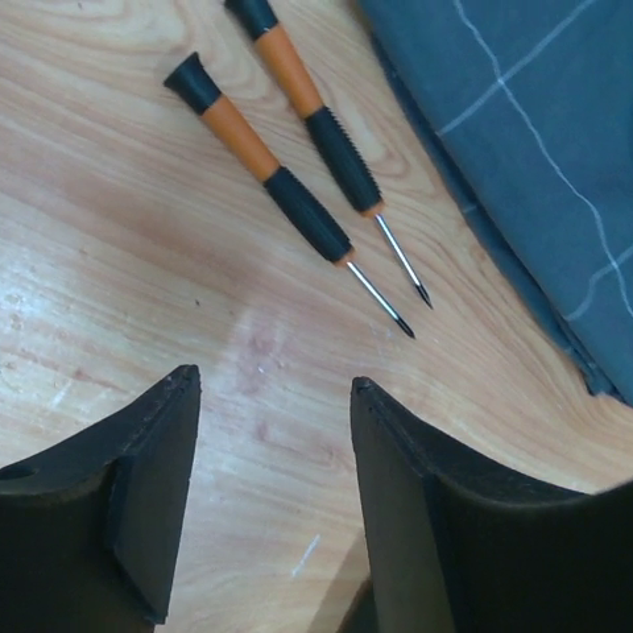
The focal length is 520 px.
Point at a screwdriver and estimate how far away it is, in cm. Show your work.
Location: (274, 46)
Endpoints: (322, 157), (350, 140)
Apparent span = sqrt((350 - 322)^2 + (157 - 140)^2) = 33 px
Real span ≈ 1.2 cm
Depth = focal length * real span / apparent span = 520 * 1.2 / 33 = 18.9 cm
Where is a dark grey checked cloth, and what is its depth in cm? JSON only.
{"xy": [547, 108], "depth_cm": 20.7}
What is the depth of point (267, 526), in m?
0.224
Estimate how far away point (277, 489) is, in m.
0.223
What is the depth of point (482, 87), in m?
0.194
